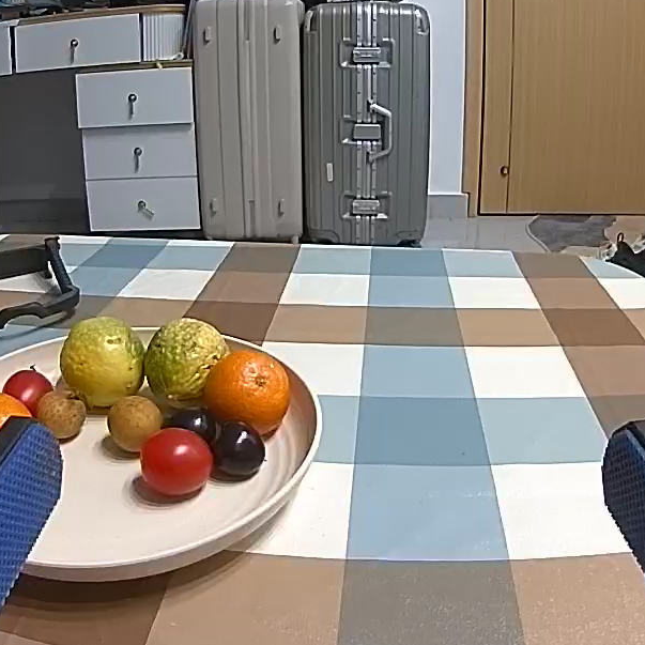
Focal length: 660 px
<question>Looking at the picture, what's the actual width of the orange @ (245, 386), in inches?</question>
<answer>~1.6 inches</answer>
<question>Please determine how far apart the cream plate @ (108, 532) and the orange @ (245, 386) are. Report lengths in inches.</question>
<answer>~3.7 inches</answer>
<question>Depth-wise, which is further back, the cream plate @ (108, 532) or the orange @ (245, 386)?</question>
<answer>the orange</answer>
